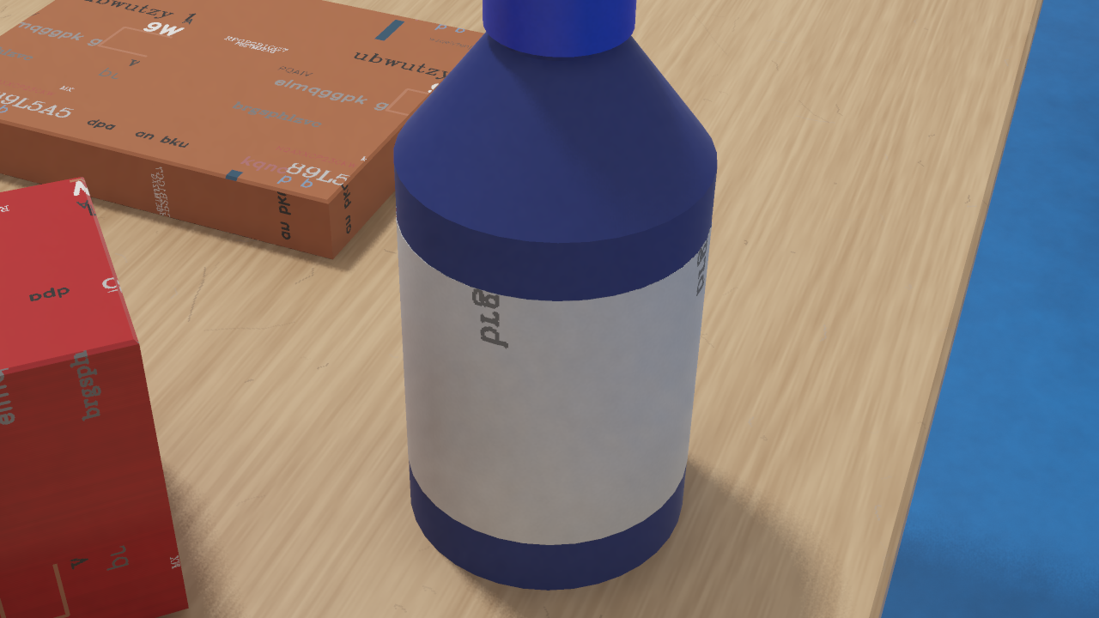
Operator: please estimate depth for the spot at (x=557, y=504)
1. 32.6 cm
2. 4.8 cm
3. 17.2 cm
4. 9.1 cm
Robot: 1.
Operator: At what distance from the camera does the spot at (x=1075, y=191) appear?
1. 164.5 cm
2. 281.6 cm
3. 96.0 cm
Robot: 1.
Operator: How far do you reckon the bottle @ (x=551, y=296) is from the spot at (x=137, y=303)?
1. 17.9 cm
2. 10.1 cm
Robot: 1.
Operator: Camera-to-bottle @ (x=551, y=296) range?
1. 8.2 cm
2. 55.0 cm
3. 29.1 cm
4. 15.5 cm
Robot: 3.
Operator: From this vantage point, how far off is the spot at (x=400, y=164)?
1. 30.3 cm
2. 44.2 cm
Robot: 1.
